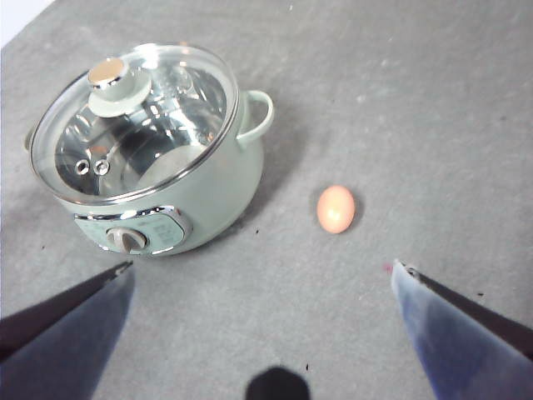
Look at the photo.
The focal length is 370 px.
<question>If a short strip of tape had to go all the way around its width, which is it less likely to reach around, the egg at (335, 209) or the pot at (187, 195)?</question>
<answer>the pot</answer>
<question>Held at the same distance in front of a wrist camera, which would block less of the view, the pot at (187, 195) or the egg at (335, 209)?</question>
<answer>the egg</answer>
